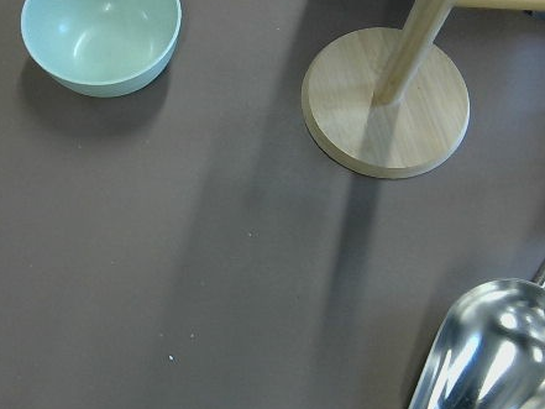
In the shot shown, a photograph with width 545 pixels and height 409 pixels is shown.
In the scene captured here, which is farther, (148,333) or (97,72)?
(97,72)

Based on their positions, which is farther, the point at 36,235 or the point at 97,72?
the point at 97,72

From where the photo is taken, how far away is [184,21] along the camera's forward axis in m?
0.549

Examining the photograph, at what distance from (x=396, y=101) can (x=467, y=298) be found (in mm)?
184

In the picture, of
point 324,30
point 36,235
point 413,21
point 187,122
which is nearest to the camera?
point 413,21

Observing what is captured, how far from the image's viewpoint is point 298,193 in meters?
0.494

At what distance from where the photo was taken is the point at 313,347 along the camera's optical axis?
17.59 inches

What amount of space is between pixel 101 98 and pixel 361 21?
25.6 centimetres

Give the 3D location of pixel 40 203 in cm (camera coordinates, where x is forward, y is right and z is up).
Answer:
(47.2, -19.7, 0.1)

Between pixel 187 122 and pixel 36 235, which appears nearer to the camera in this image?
pixel 36 235

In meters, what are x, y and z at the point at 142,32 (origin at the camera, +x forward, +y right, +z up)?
(0.525, -0.119, 0.157)

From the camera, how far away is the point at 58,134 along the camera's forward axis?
0.497 metres

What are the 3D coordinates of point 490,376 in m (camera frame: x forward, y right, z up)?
(0.427, 0.160, -0.127)

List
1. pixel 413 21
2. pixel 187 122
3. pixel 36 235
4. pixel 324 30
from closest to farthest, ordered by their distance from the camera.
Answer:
pixel 413 21, pixel 36 235, pixel 187 122, pixel 324 30

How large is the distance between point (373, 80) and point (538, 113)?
154 millimetres

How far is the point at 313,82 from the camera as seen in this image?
52.0cm

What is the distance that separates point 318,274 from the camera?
469mm

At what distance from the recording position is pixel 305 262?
0.472 metres

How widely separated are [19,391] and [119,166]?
0.200 meters

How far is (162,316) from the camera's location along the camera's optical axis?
0.446 metres

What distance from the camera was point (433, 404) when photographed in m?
0.422

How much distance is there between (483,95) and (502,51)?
54mm

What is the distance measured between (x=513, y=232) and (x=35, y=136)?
420mm
